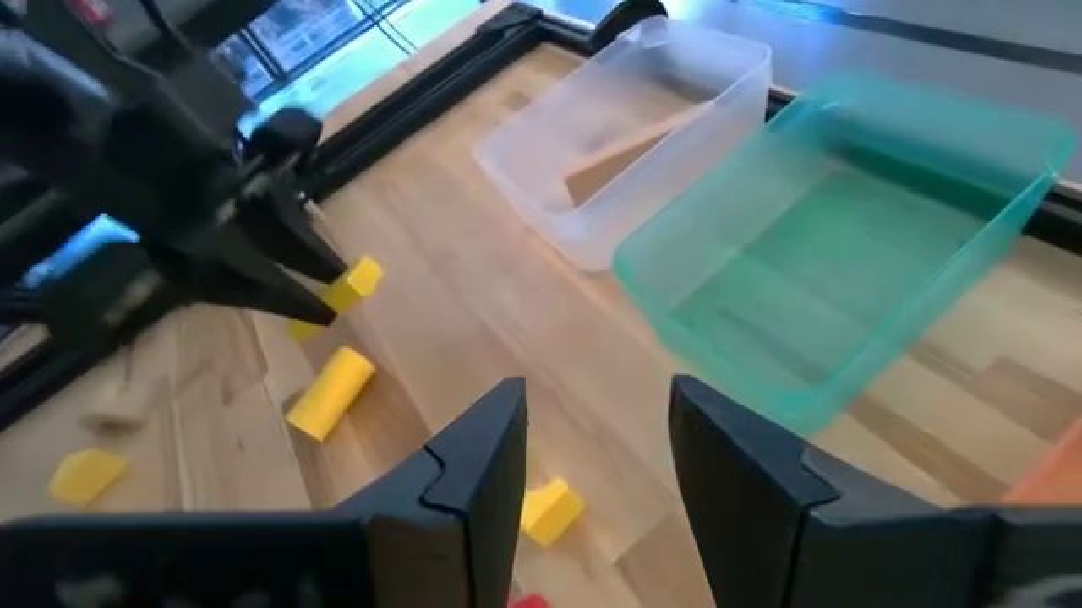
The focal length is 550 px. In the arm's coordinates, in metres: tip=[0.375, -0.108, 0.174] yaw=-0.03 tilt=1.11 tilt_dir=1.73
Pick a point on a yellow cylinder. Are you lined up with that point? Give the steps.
Yellow cylinder: at (328, 397)
Spot straight below the gripper: (729, 607)
Error right in the picture ≈ -0.229 m
Error up in the picture ≈ 0.137 m
Picture right, in the arm's axes = (cos(yaw), sin(yaw)) = (cos(-0.03), sin(-0.03)) = (1.000, -0.030)
Picture up, in the arm's axes = (-sin(yaw), cos(yaw)) = (0.030, 1.000)
Move = error right × picture right + error up × picture up = -0.229 × (1.000, -0.030) + 0.137 × (0.030, 1.000) = (-0.225, 0.144) m
Target = tip + move = (0.375, -0.108) + (-0.225, 0.144) = (0.150, 0.036) m
Length of the move = √((-0.225)² + 0.144²) = 0.267 m
Lined up (within 0.02 m)? 0.267 ≥ 0.02, so no
